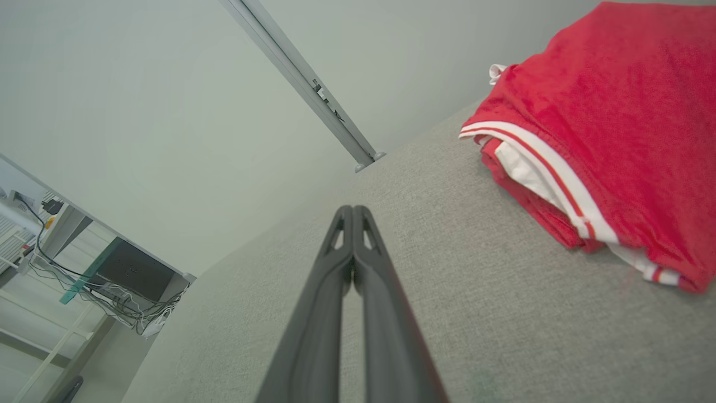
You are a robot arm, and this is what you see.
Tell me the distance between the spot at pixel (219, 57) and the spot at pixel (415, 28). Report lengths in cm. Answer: 46.7 cm
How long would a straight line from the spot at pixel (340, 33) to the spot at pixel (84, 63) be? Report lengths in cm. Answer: 68.1 cm
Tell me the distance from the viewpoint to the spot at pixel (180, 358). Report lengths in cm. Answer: 41.3 cm
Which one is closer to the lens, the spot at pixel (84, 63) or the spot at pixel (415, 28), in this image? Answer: the spot at pixel (415, 28)
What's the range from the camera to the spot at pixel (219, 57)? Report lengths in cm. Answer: 66.2 cm
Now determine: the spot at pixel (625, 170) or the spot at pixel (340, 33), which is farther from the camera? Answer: the spot at pixel (340, 33)
